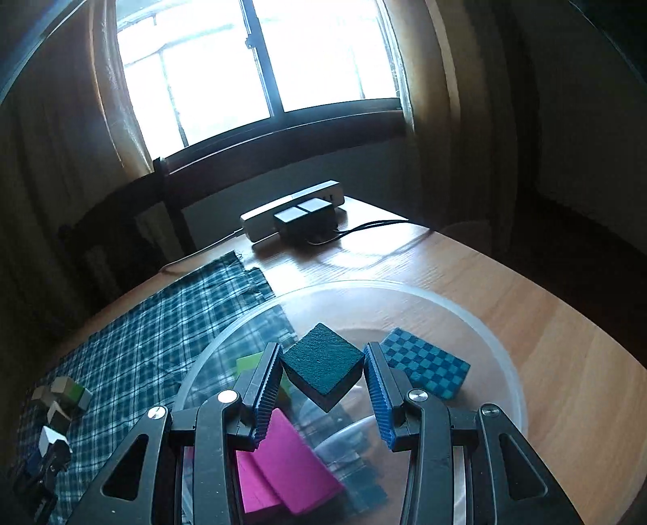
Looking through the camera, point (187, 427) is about 2.4 in away.
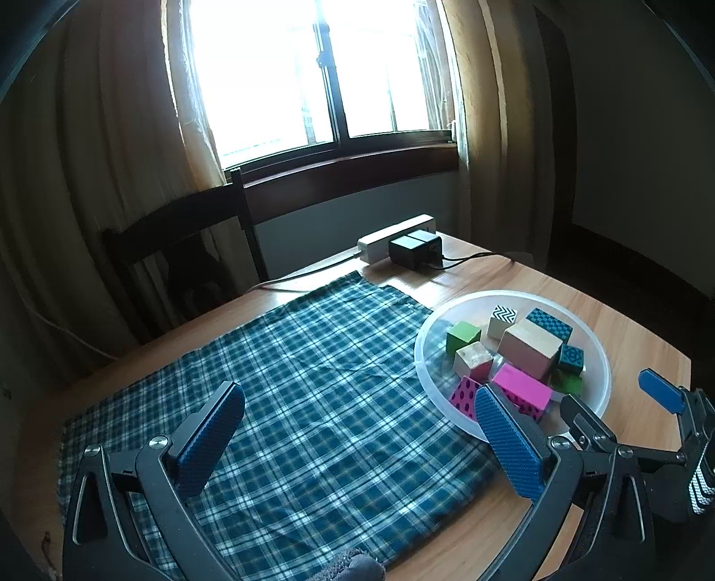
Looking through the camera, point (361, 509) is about 7.0 in away.
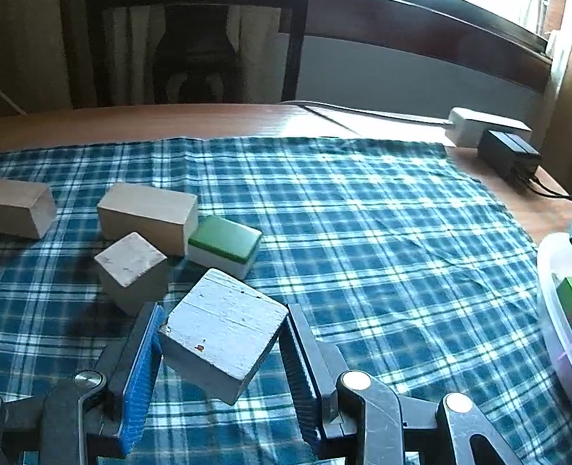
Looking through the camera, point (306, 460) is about 5.5 in away.
